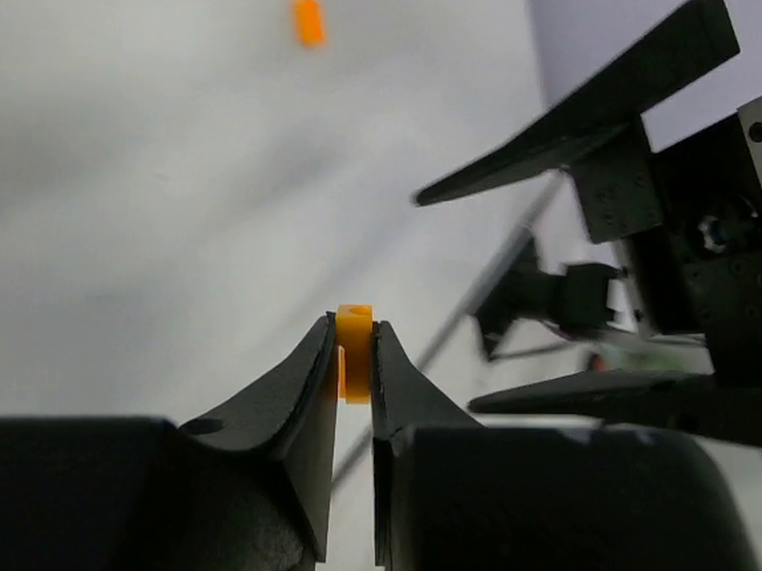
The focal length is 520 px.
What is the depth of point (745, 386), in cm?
17.1
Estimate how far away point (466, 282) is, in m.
0.62
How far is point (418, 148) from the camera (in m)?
0.52
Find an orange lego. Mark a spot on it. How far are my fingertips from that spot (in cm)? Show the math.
Where the fingertips would meet: at (355, 328), depth: about 14.9 cm
Orange lego: at (358, 325), depth: about 13.6 cm
Ahead = object depth - fingertip depth = 13.6 - 14.9 = -1.3 cm
Right of the fingertips: about 0.1 cm
Down from the fingertips: about -0.2 cm
Distance = sqrt(ahead^2 + right^2 + down^2) = sqrt((-1.3)^2 + 0.1^2 + (-0.2)^2) = 1.3 cm
